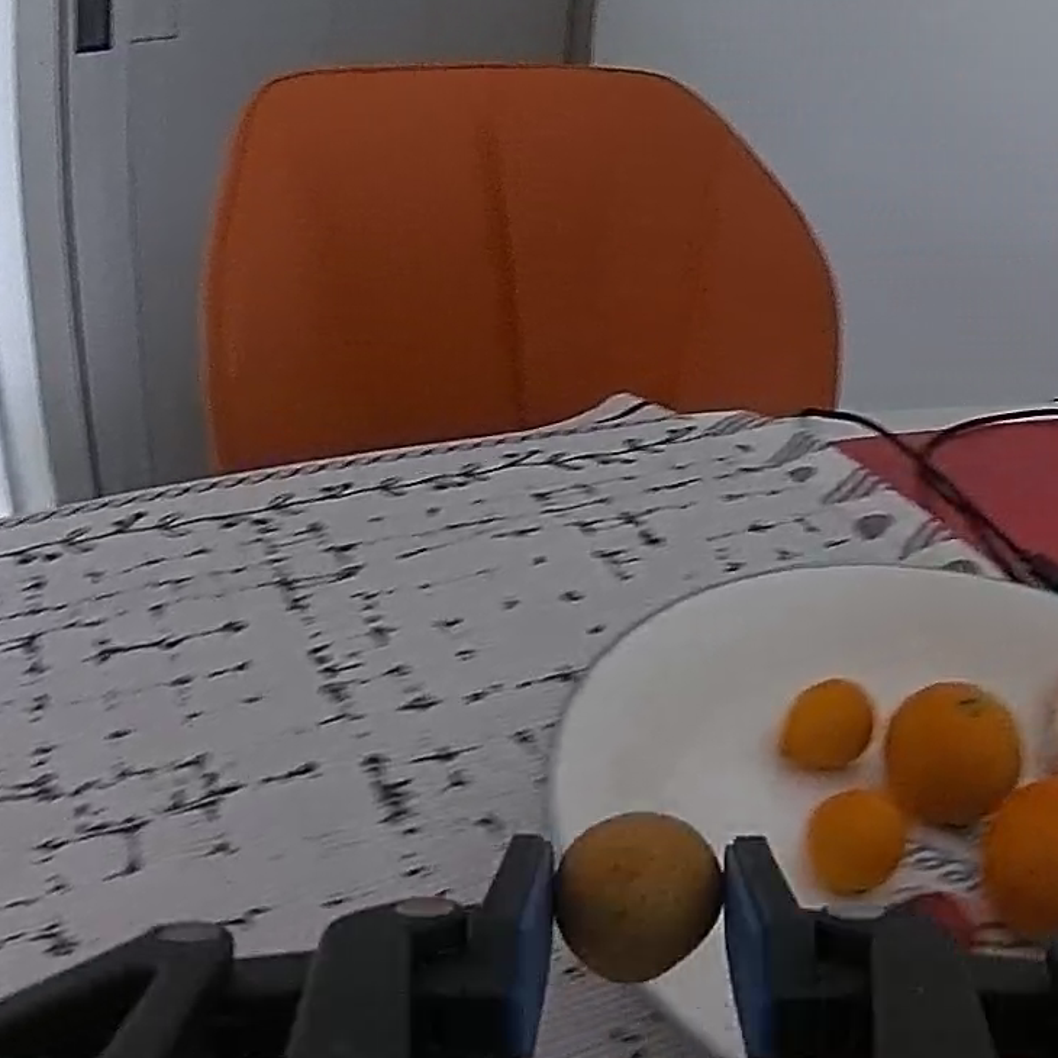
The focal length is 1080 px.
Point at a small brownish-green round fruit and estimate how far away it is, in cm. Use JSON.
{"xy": [638, 894], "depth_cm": 13.4}
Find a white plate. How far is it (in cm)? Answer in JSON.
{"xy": [671, 655], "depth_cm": 28.0}
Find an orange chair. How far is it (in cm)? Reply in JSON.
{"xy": [512, 264], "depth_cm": 72.7}
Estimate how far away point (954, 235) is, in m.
1.02
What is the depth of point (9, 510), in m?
1.43
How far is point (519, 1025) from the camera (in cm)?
9.5
